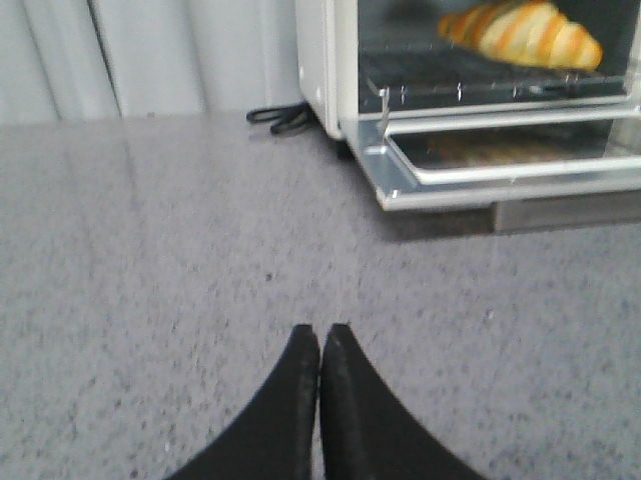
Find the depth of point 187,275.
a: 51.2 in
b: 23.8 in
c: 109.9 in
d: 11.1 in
d
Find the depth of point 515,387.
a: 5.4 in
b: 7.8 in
b
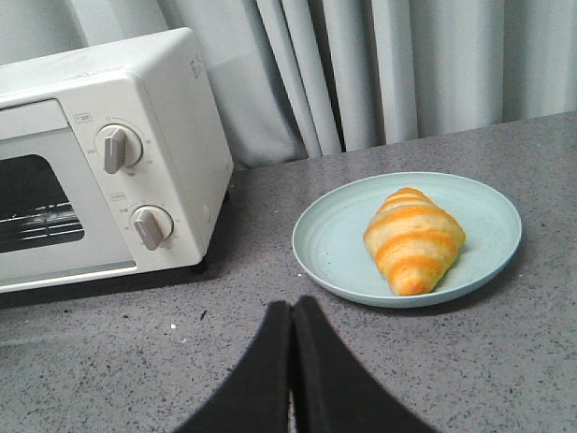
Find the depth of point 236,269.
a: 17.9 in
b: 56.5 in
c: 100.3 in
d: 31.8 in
a
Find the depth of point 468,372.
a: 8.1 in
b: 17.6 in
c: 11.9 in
c
